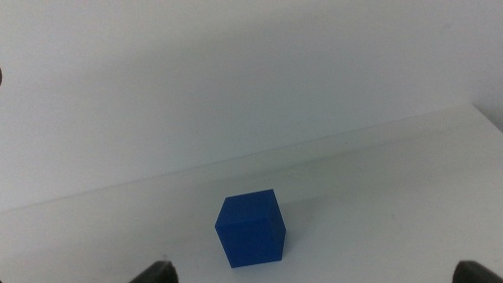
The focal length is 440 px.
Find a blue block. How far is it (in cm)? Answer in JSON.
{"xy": [250, 227], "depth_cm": 39.9}
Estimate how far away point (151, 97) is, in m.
0.624
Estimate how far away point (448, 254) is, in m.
0.380
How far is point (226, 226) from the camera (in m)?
0.400
